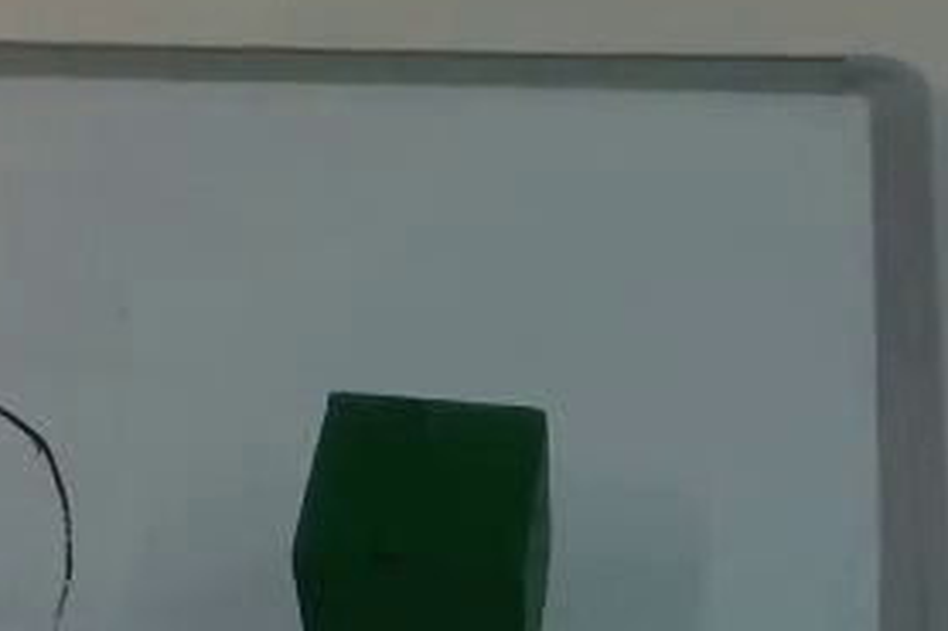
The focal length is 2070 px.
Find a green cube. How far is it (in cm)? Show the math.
Pixel: (427, 509)
Edge pixels: (295, 540), (546, 561)
Span in the image = sqrt((546 - 295)^2 + (561 - 540)^2) = 252 px
Physical span: about 5.4 cm
Depth = focal length * physical span / span in the image = 2070 * 5.4 / 252 = 44.4 cm
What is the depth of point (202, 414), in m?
0.536
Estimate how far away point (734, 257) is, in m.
0.564
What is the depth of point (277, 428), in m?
0.531
